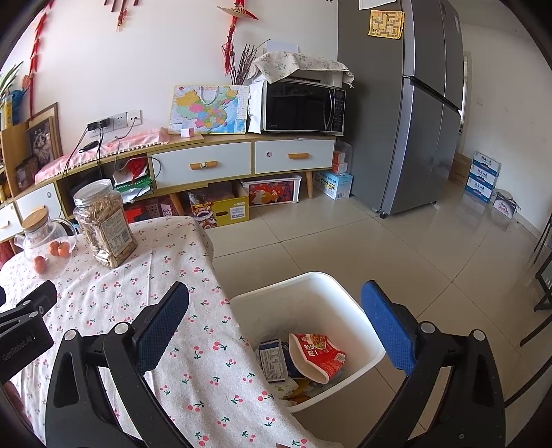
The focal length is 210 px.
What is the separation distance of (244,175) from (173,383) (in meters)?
0.951

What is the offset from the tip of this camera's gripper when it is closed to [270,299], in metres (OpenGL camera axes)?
(-0.012, -0.106, -0.258)

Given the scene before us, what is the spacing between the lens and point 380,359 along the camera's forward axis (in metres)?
0.250

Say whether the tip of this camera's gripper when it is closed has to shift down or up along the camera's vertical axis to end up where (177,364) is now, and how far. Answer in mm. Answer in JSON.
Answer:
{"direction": "down", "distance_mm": 132}

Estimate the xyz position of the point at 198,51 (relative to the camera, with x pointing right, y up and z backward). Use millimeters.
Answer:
(-416, 925, -793)

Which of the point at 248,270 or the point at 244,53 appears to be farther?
the point at 244,53

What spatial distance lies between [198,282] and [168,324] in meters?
0.259

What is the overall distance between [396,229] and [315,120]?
72.4 cm

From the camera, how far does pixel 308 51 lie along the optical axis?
100.9 centimetres

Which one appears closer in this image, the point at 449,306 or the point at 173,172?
the point at 449,306

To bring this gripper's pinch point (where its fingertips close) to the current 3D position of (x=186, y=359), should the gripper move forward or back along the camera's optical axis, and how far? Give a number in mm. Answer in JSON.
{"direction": "forward", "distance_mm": 75}

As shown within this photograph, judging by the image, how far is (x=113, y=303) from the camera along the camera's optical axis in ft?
0.827

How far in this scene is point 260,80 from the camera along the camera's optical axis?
0.829 m

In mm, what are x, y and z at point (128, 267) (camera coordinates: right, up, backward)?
(-272, -78, -317)

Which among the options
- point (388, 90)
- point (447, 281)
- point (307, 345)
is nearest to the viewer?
point (307, 345)

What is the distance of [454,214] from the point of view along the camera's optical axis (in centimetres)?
125.1

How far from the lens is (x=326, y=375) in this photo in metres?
0.315

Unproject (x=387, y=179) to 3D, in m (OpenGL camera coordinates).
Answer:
(0.608, 0.250, -1.037)

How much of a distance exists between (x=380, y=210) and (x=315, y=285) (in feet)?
3.057

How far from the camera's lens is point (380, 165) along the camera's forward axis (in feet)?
3.456

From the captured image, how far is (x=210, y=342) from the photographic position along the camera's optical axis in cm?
23.2

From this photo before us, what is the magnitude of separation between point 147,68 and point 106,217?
39.73 inches

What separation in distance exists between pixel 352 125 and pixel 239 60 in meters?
0.768

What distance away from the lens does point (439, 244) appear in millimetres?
922

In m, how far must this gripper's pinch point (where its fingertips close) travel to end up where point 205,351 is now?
0.174

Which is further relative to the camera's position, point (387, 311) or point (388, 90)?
point (388, 90)

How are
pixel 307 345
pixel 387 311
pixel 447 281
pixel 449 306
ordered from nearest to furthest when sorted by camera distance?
pixel 387 311
pixel 307 345
pixel 449 306
pixel 447 281
